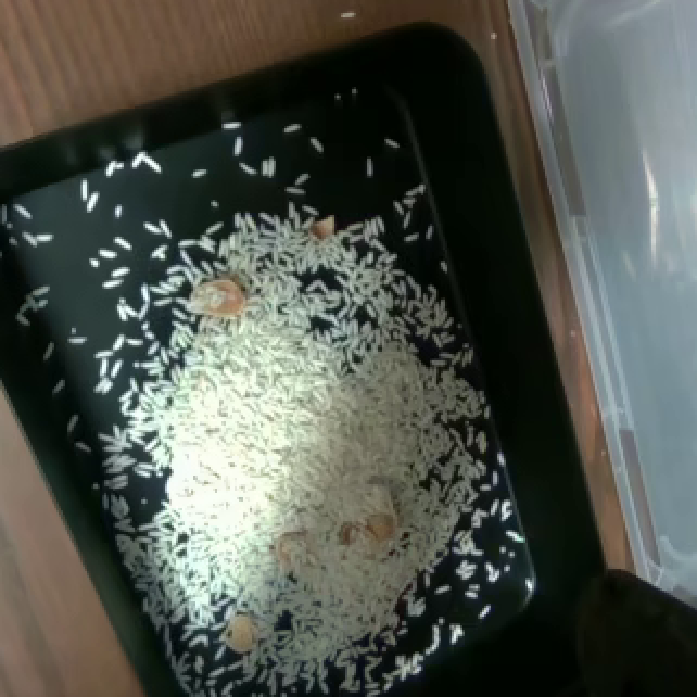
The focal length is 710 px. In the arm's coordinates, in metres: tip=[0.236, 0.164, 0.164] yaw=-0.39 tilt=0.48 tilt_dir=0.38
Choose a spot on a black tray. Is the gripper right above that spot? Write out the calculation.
Black tray: at (498, 687)
Spot straight below the gripper: (111, 394)
Error right in the picture ≈ 0.170 m
Error up in the picture ≈ -0.143 m
Picture right, in the arm's axes = (cos(yaw), sin(yaw)) = (cos(-0.39), sin(-0.39)) = (0.925, -0.380)
Picture up, in the arm's axes = (-sin(yaw), cos(yaw)) = (0.380, 0.925)
Move = error right × picture right + error up × picture up = 0.170 × (0.925, -0.380) + (-0.143) × (0.380, 0.925) = (0.103, -0.197) m
New position = tip + move = (0.236, 0.164) + (0.103, -0.197) = (0.339, -0.033) m
Distance to move = √(0.103² + (-0.197)²) = 0.222 m
Lined up (within 0.02 m)? 0.222 ≥ 0.02, so no
